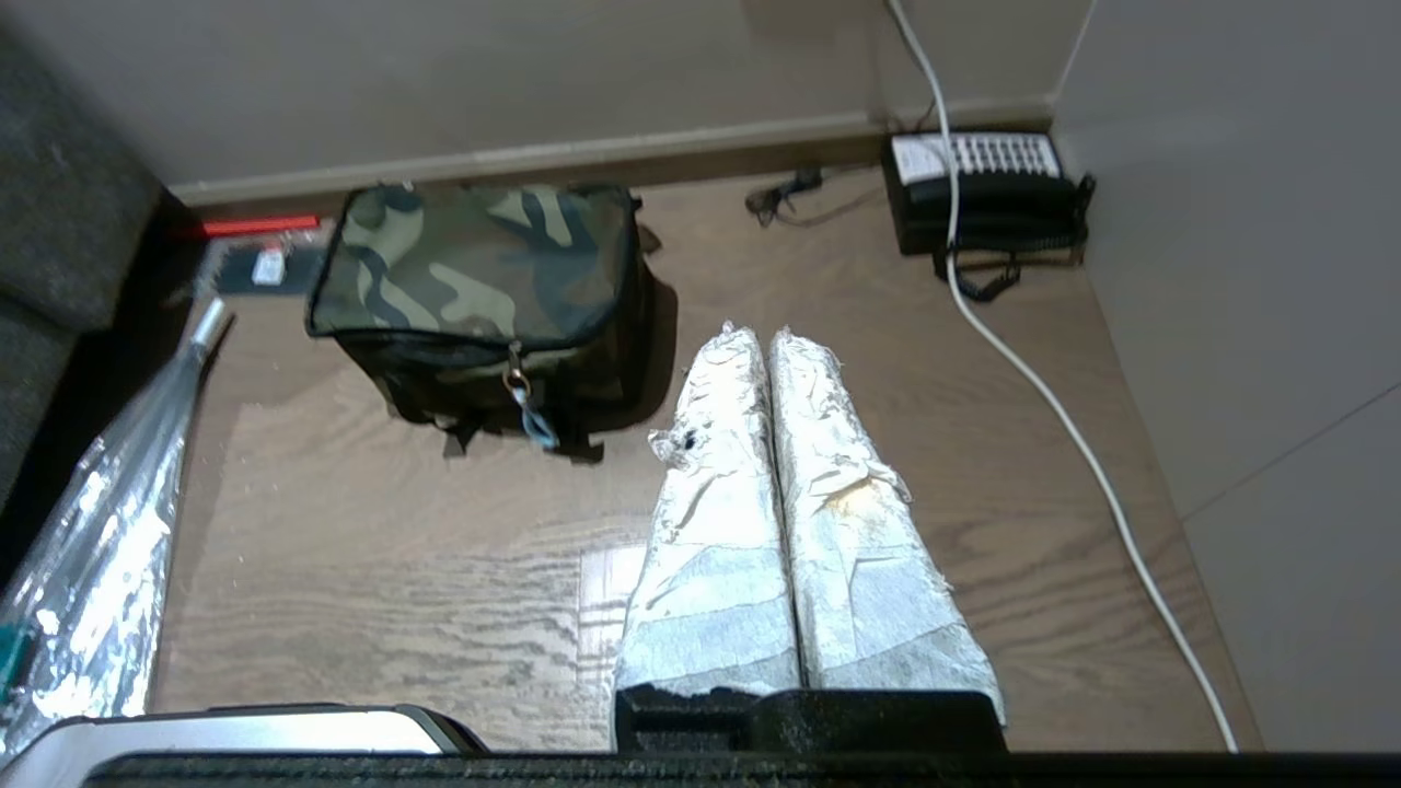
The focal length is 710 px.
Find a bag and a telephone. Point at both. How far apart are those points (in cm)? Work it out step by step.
Bag: pixel (484, 288), depth ≈ 68.6 cm
Telephone: pixel (1023, 204), depth ≈ 81.1 cm
Offset in the image plane ≈ 59.4 cm
Depth offset = 81.1 - 68.6 = 12.5 cm
Straight-line distance = √(offset in the image plane² + depth offset²) = √(59.4² + 12.5²) = 60.7 cm
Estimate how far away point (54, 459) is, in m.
0.838
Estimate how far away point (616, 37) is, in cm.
77.5
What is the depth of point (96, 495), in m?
0.774
